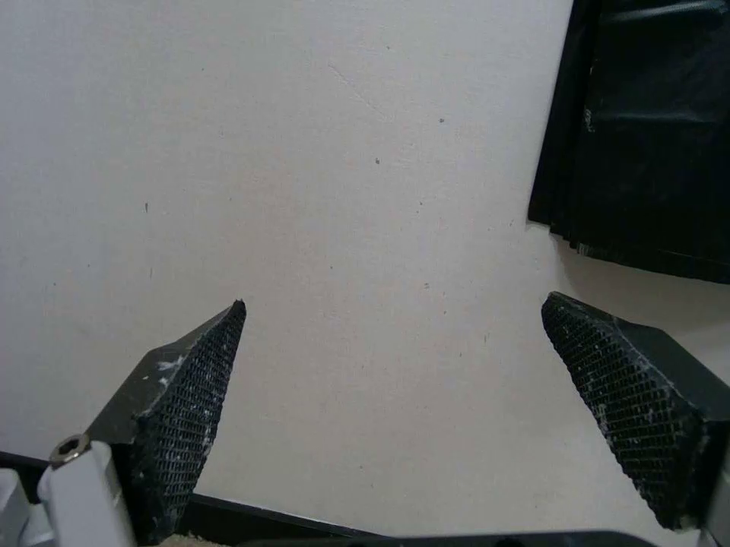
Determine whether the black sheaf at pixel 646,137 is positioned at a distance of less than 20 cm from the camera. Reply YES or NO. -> NO
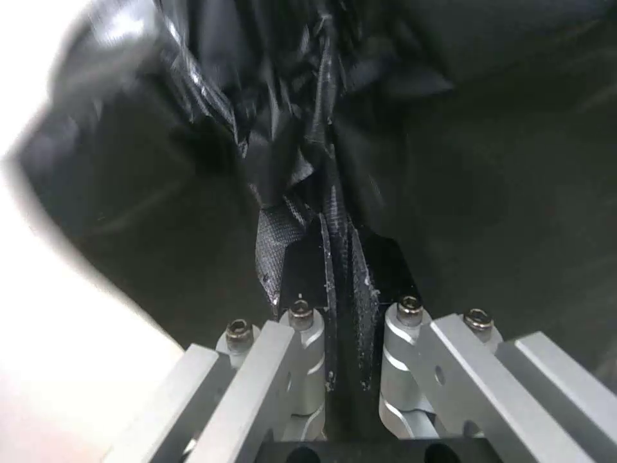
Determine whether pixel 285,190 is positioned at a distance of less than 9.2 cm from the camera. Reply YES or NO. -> NO
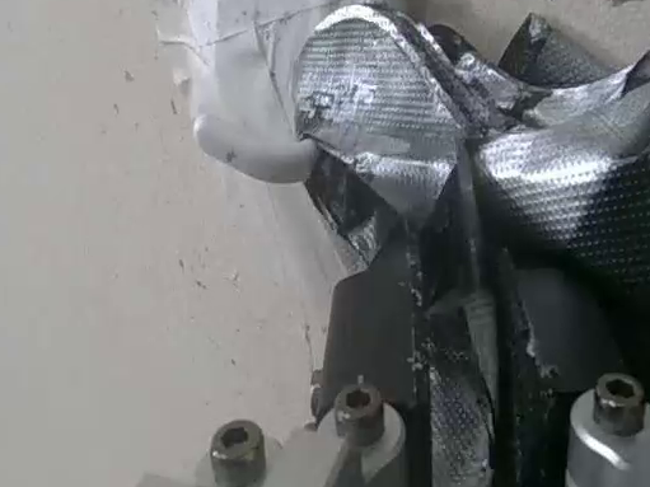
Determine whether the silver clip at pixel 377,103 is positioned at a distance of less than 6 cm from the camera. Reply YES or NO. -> NO
